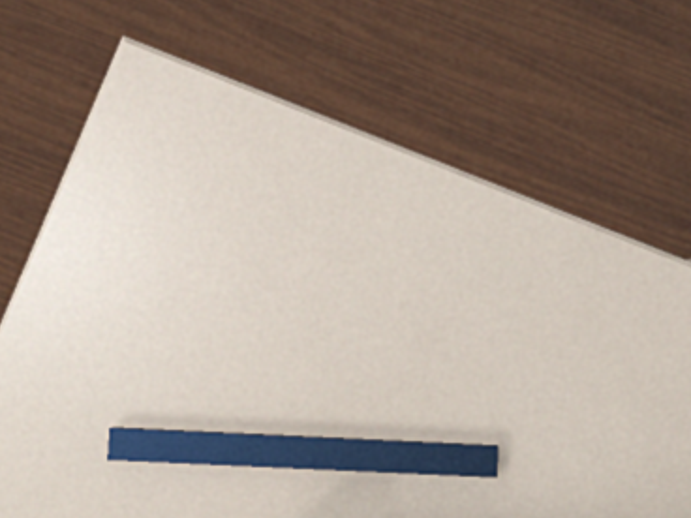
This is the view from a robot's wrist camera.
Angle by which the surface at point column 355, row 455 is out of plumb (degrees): 90
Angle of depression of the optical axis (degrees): 82
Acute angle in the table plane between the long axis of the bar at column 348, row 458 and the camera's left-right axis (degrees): 3
